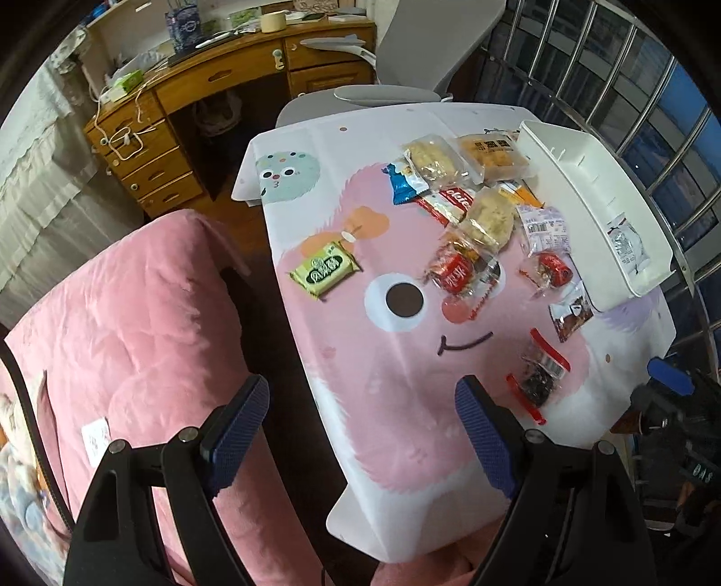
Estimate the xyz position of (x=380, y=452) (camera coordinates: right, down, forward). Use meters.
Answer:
(0.021, 0.142, 0.243)

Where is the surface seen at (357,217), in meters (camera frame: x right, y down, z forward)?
(-0.001, -0.111, 0.336)

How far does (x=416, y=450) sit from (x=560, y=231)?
1.061 ft

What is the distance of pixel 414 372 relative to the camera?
271mm

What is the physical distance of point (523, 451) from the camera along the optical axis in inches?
2.59

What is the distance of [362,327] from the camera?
28.7 centimetres

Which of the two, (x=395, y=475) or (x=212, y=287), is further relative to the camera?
(x=212, y=287)

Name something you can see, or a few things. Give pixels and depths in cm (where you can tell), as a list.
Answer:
- green packet (325, 268): 29.2 cm
- wooden desk (240, 69)
- dark packet (536, 379): 26.4 cm
- grey office chair (424, 50)
- pink cartoon tablecloth (406, 406): 25.9 cm
- pink bedcover (126, 338): 40.6 cm

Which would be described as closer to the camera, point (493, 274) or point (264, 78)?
point (493, 274)

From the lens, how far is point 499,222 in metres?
0.29

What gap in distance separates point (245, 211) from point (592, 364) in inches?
50.63

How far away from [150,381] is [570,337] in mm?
661

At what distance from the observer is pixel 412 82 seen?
592 mm

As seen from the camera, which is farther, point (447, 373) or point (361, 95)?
point (361, 95)

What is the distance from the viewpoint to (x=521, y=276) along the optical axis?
30.8 centimetres

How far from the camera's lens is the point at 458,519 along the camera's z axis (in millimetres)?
214

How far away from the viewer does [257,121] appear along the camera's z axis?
3.839 feet

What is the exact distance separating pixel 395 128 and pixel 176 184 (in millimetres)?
1087
